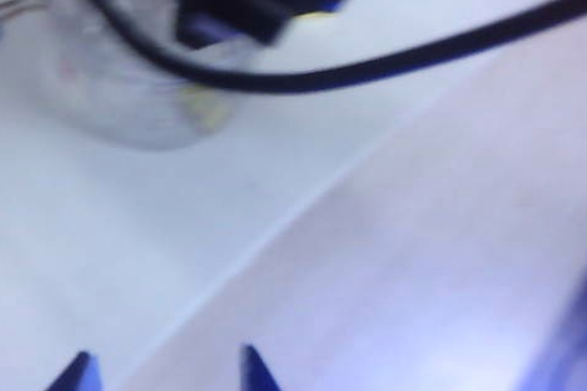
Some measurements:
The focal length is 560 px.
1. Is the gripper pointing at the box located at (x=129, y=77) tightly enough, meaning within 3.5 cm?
No
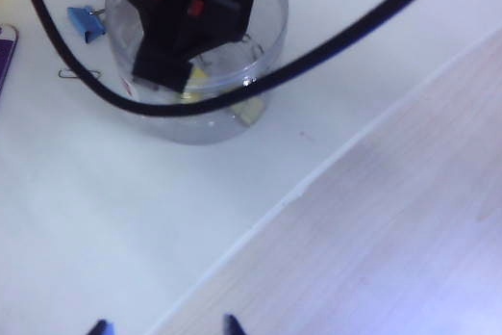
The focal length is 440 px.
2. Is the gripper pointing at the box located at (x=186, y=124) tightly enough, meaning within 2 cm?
No
